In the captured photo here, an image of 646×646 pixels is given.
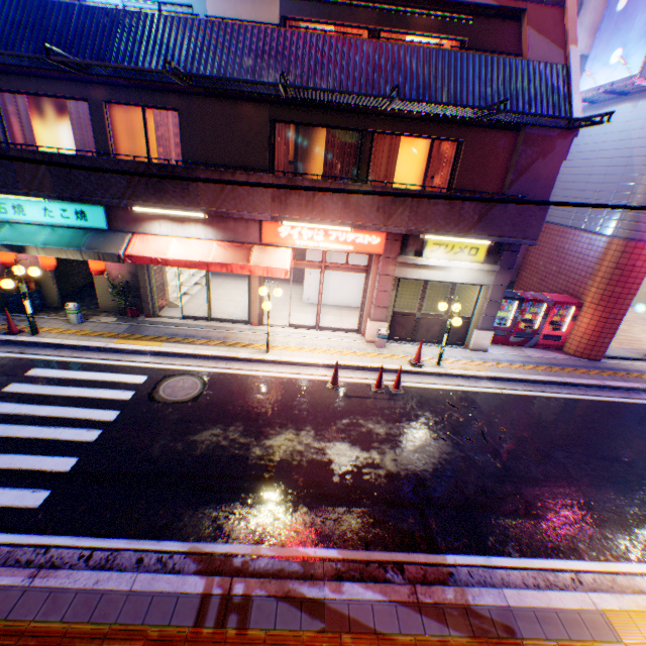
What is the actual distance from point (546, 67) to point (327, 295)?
404 inches

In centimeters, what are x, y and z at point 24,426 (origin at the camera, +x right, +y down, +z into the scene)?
(-672, 233, 728)

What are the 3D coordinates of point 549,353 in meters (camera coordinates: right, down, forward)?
(8.94, 1.22, 12.75)

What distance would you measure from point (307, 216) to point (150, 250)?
17.3 feet

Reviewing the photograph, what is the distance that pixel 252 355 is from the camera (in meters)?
10.5

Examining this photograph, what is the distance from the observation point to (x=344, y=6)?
32.2ft

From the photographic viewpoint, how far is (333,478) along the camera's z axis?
6789 millimetres

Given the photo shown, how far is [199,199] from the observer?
30.1 ft

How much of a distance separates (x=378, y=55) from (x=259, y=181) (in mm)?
4498

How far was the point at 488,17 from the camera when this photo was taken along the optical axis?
10016 millimetres

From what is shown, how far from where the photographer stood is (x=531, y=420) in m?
9.19

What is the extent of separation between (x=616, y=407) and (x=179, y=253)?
14.7 meters

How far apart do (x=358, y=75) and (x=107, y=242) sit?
29.4ft

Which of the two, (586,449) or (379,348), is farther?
(379,348)

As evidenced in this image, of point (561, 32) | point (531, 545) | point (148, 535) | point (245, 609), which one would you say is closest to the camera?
point (245, 609)

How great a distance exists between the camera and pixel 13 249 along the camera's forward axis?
10039 millimetres

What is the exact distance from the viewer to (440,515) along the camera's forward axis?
627 cm

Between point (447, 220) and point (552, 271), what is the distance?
764 centimetres

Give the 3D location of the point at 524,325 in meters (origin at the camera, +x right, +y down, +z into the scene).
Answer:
(7.90, 0.10, 12.68)

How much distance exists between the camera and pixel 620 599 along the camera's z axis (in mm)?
5039

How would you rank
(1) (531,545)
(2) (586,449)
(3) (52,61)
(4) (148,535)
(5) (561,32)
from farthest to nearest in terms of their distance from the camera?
1. (5) (561,32)
2. (2) (586,449)
3. (3) (52,61)
4. (1) (531,545)
5. (4) (148,535)

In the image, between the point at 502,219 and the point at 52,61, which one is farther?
the point at 502,219

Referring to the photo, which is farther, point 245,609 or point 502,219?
point 502,219
